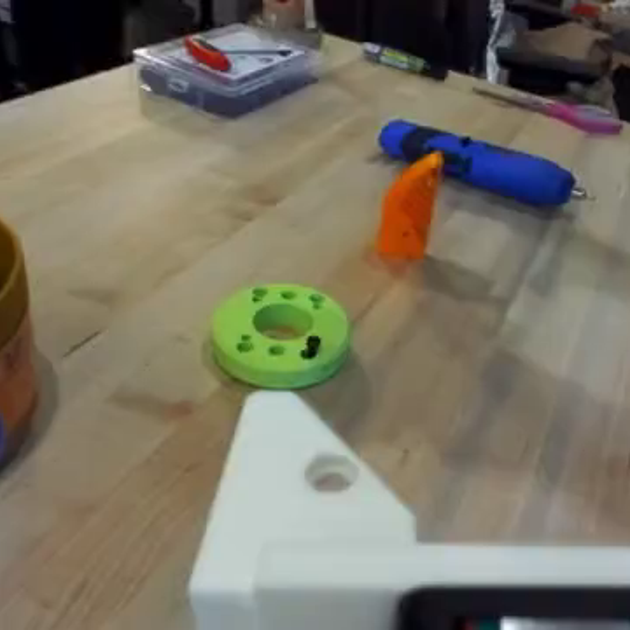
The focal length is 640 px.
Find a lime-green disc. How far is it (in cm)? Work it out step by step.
Pixel: (282, 324)
Opposite edges: (212, 336), (349, 336)
Apparent span = 349 - 212 = 137 px
Physical span ≈ 8.4 cm
Depth = focal length · physical span / apparent span = 640 · 8.4 / 137 = 39.2 cm
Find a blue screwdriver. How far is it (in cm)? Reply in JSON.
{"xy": [518, 175], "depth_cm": 62.2}
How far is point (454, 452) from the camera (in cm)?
37.5
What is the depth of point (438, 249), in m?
0.550
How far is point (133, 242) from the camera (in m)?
0.483
